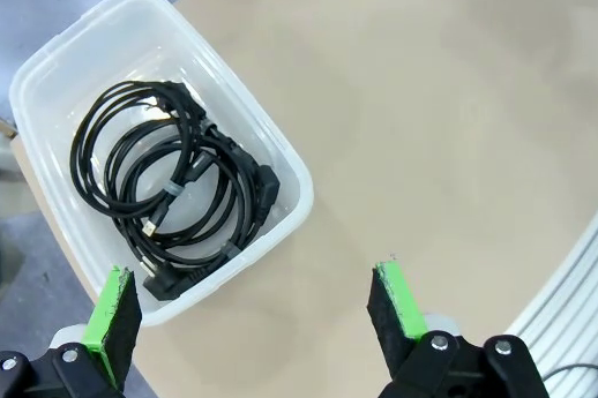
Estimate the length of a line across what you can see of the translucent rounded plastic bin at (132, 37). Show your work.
Physical span ≈ 21.3 cm
Edges: (57, 222), (241, 84)
Span in the image = √((241 − 57)² + (222 − 84)²) = 230 px
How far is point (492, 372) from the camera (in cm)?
8.1
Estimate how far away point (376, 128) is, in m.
0.46
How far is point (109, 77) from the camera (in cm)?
51.6
